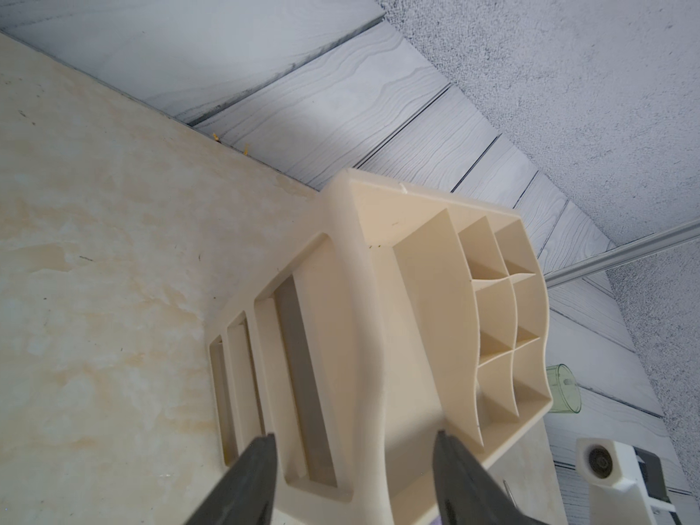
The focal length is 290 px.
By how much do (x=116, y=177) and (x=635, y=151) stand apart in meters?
0.753

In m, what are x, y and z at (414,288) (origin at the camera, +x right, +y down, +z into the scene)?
(0.044, 0.017, 0.199)

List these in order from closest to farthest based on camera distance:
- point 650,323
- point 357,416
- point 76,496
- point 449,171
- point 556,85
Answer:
point 357,416 → point 76,496 → point 556,85 → point 449,171 → point 650,323

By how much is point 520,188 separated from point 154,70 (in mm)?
604

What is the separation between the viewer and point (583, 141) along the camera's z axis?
0.479m

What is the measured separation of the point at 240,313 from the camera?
0.221 m

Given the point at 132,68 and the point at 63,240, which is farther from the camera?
the point at 132,68

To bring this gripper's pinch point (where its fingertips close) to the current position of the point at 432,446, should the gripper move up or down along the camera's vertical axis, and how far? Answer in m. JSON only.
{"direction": "down", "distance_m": 0.050}

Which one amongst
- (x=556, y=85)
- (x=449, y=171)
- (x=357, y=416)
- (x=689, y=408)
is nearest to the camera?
(x=357, y=416)

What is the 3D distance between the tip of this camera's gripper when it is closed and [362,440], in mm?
30

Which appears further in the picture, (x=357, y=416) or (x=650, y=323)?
(x=650, y=323)

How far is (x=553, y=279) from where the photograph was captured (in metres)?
0.801

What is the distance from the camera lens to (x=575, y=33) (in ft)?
1.168

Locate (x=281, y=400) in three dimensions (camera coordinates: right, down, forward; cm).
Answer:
(-4.3, 8.2, 18.2)

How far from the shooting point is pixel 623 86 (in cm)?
40.7

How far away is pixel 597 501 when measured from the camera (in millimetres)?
206

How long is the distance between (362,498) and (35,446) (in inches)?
11.44

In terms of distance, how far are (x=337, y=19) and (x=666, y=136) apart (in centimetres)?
52.2

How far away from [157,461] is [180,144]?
1.167 ft

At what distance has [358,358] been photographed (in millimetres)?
121

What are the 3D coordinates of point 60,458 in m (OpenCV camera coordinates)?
(-0.243, 0.153, 0.236)

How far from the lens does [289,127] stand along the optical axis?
447mm

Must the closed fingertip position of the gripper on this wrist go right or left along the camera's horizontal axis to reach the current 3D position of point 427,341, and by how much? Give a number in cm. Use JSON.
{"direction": "right", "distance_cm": 5.2}

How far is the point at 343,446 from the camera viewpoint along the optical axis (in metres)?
0.133

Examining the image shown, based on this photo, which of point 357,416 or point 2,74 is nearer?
point 357,416

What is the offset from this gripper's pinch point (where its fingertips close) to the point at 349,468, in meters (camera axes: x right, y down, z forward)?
(0.000, 0.032, 0.036)

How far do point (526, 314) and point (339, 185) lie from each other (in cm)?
20.0
